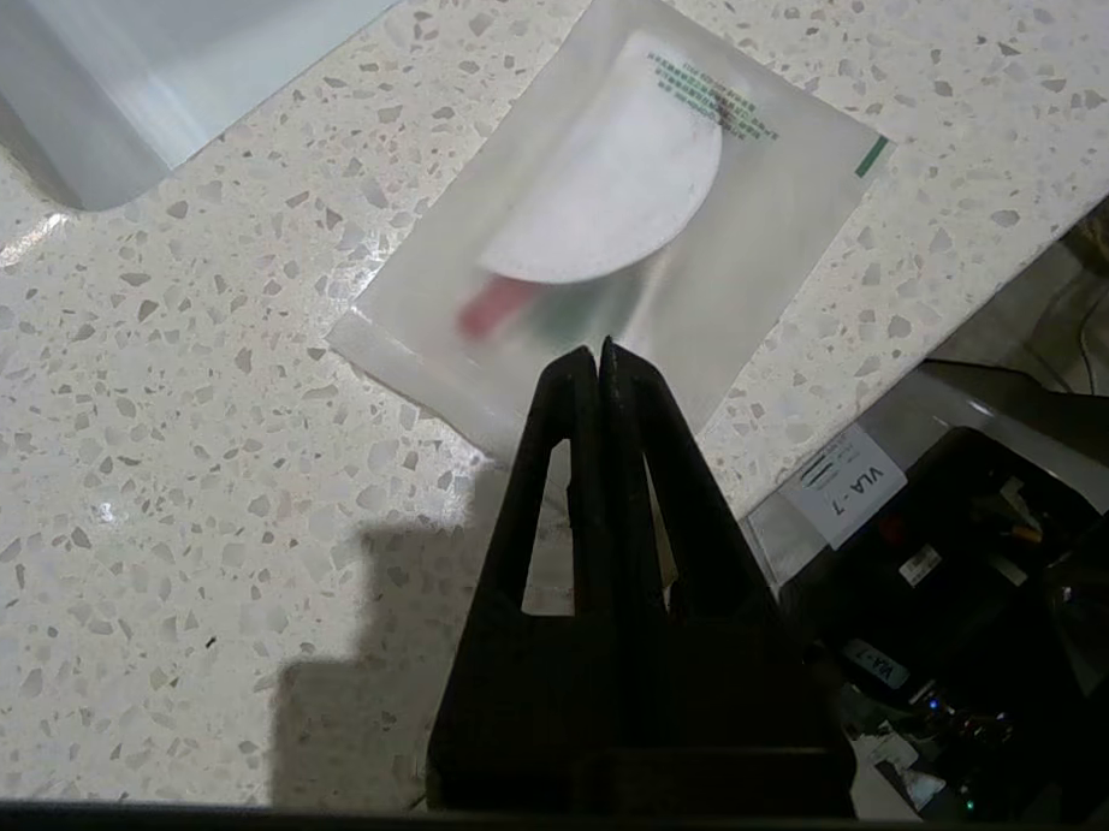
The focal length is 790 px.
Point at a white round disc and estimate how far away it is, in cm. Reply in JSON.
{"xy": [630, 200], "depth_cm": 15.9}
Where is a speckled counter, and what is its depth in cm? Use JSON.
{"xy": [63, 475], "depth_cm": 15.1}
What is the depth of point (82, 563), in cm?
14.9
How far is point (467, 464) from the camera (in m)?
0.151
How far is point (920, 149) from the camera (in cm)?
16.0
